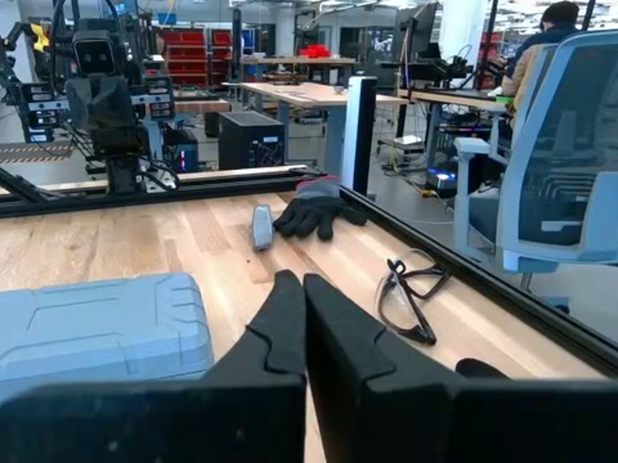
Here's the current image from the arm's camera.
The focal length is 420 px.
Q1. how far away is the spot at (x=354, y=194) from the spot at (x=66, y=192)
Report lengths in mm. Digits only.
A1. 506

Q2. Could you check if the spot at (x=442, y=73) is closer to the camera than 2000 mm?
A2. No.

Q3. Taking 400 mm as the threshold, is the spot at (x=354, y=194) beyond it from the camera?
A3. Yes.

Q4. Which of the spot at (x=246, y=136) and the spot at (x=107, y=85) is at the front, depth-wise?
A4. spot at (x=107, y=85)

Q5. The spot at (x=152, y=254) — depth, in mm? Digits only.
A5. 523

Q6. Guess how far the spot at (x=344, y=202) is from the lens. Report lengths in mm. Digits only.
A6. 713

Q7. How far into the scene is the spot at (x=66, y=192), counting from the camera, in mm? Digits only.
A7. 696

